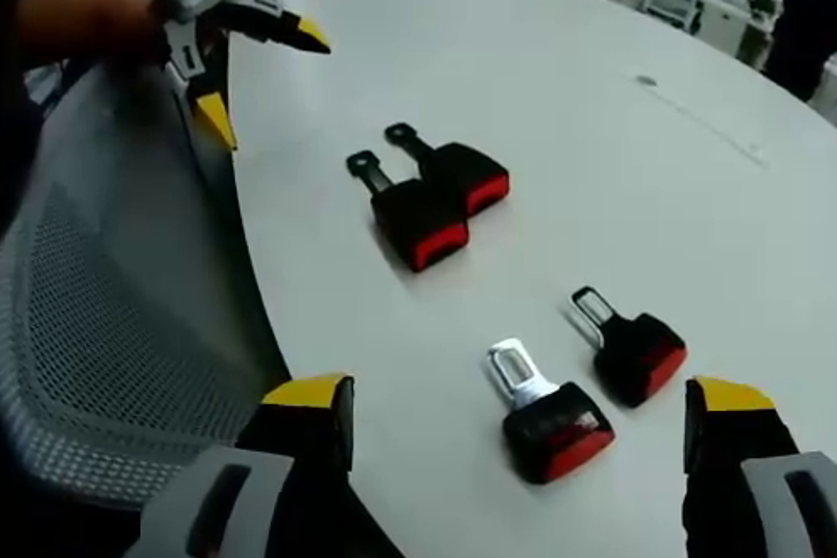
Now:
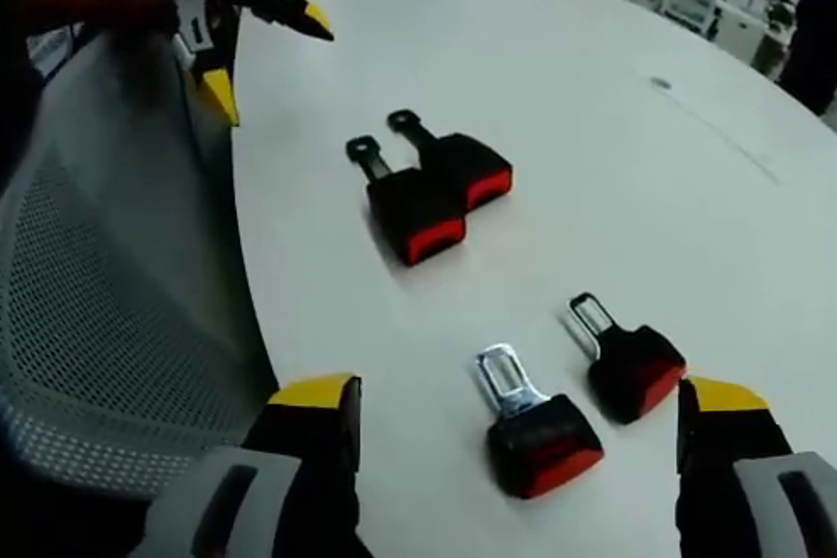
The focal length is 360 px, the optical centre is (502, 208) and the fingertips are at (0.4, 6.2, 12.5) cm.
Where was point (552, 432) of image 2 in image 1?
[564, 419]
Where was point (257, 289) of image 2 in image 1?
[271, 306]
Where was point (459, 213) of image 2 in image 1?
[461, 219]
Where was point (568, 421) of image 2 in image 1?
[579, 408]
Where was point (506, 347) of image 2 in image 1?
[515, 342]
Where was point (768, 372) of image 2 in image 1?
[769, 354]
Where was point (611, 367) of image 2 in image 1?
[615, 355]
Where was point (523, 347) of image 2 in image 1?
[530, 341]
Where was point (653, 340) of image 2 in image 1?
[653, 327]
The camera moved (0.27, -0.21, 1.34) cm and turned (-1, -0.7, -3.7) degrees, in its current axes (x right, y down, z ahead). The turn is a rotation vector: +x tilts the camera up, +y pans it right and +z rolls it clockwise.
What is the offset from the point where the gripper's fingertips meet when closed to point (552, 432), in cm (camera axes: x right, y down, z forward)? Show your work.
Match in image 1: (564, 419)
Lens distortion: too large to triangulate
Depth by eye ≈ 15.3 cm
Right of the camera ≈ 2.5 cm
Down from the camera ≈ 11.1 cm
From the fingertips = (right, down, depth) - fingertips = (2.5, 11.1, 15.3) - (0.4, 6.2, 12.5) = (2.1, 4.9, 2.8) cm
Between the fingers? no
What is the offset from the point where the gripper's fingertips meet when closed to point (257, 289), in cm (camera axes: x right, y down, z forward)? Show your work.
Match in image 1: (271, 306)
Lens distortion: too large to triangulate
Depth by eye ≈ 20.7 cm
Right of the camera ≈ -17.3 cm
Down from the camera ≈ 5.7 cm
From the fingertips = (right, down, depth) - fingertips = (-17.3, 5.7, 20.7) - (0.4, 6.2, 12.5) = (-17.7, -0.5, 8.2) cm
Between the fingers? no
